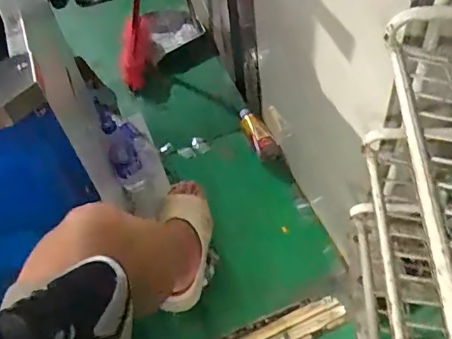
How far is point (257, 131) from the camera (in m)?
1.373
